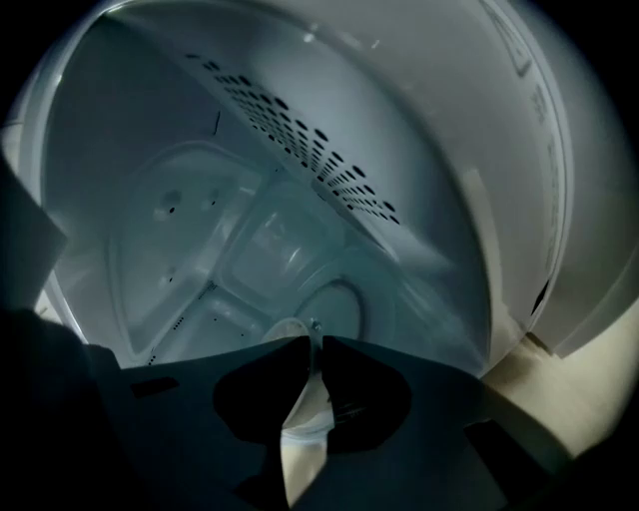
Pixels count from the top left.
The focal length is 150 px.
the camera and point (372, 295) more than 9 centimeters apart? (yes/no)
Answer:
Yes
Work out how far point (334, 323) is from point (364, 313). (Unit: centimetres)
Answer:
~4.3 centimeters
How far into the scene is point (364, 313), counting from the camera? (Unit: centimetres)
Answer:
~15.9 centimeters
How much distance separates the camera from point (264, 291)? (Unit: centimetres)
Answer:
~32.4 centimeters
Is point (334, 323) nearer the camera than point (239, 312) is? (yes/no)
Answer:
Yes
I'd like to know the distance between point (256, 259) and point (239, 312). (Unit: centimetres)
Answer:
~13.0 centimeters
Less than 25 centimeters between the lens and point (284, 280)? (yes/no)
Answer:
No
